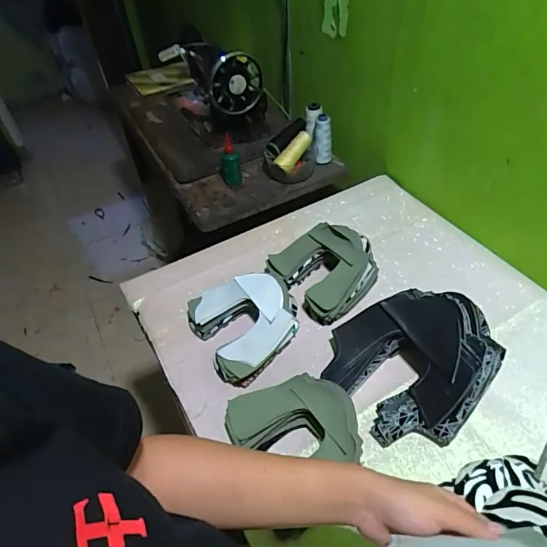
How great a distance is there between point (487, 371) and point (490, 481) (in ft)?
0.424

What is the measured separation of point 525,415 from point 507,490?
11.5 centimetres

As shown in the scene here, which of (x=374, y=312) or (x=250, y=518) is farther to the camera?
(x=374, y=312)

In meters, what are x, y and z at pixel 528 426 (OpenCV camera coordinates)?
(0.332, 0.200, 0.550)

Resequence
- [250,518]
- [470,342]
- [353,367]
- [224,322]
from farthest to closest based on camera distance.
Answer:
[224,322]
[353,367]
[470,342]
[250,518]

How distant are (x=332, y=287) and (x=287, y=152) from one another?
39.9 centimetres

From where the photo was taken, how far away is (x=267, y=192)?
984 millimetres

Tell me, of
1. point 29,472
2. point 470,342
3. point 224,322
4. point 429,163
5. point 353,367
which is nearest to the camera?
point 29,472

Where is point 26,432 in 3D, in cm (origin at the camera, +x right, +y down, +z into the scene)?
(-11.0, 7.0, 18.7)

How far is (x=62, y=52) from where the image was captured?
2.335 meters

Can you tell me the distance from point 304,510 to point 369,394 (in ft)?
0.923

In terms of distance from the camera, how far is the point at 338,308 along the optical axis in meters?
0.676

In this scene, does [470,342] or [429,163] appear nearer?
[470,342]

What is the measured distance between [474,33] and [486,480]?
657 millimetres

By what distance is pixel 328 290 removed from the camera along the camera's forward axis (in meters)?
0.678

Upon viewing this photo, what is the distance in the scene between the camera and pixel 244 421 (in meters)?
0.565

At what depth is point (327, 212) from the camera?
0.880m

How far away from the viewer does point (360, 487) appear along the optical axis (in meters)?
0.352

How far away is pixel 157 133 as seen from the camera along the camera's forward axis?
1120 millimetres

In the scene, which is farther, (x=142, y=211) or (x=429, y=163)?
(x=142, y=211)

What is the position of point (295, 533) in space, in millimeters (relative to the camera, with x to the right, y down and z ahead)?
(25, 300, 488)

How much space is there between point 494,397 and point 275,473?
14.50 inches

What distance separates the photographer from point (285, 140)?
967 mm
